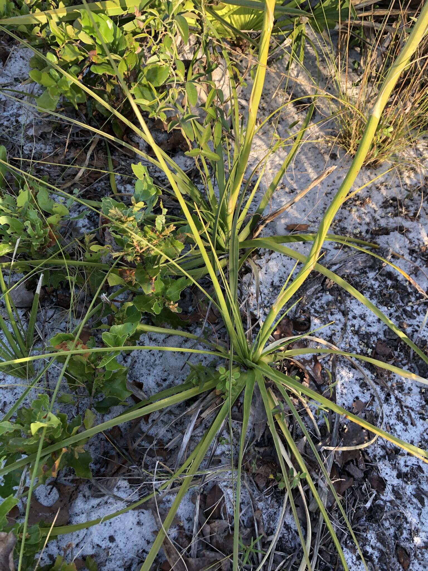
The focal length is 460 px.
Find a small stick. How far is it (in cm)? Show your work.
Location: (294, 200)
Opposite edges: (253, 236), (335, 165)
Apparent size = sqrt((335 - 253)^2 + (236 - 165)^2) = 108 px
Physical size: about 16.0 cm
Distance from the camera = focal length * physical size / apparent size = 460 * 16.0 / 108 = 68.1 cm
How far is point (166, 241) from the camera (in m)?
0.558
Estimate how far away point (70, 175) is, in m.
0.750
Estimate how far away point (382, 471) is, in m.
0.597
